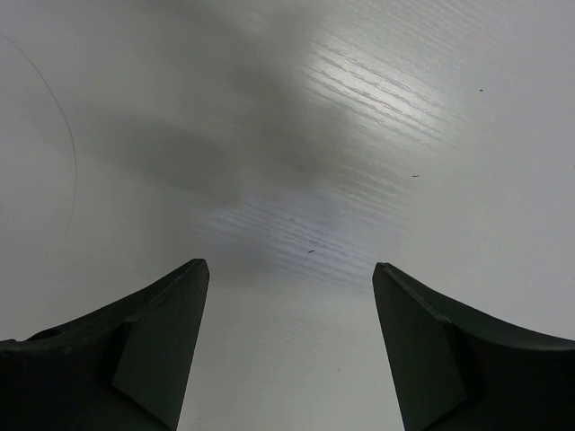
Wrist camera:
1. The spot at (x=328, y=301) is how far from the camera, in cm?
about 20.8 cm
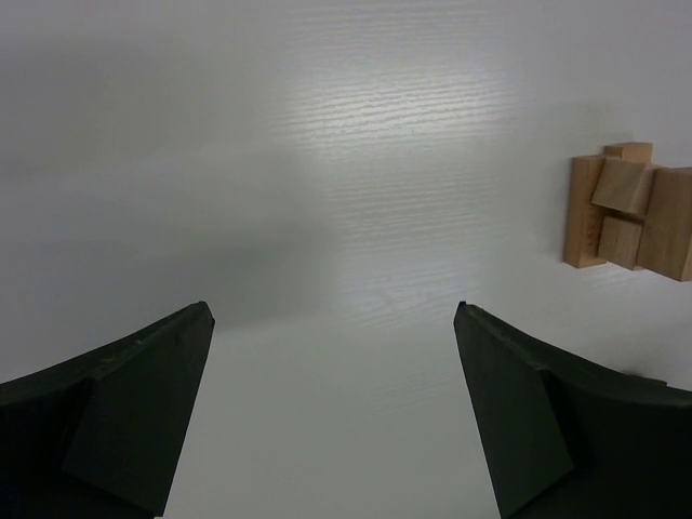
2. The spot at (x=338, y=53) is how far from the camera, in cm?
about 22.2 cm
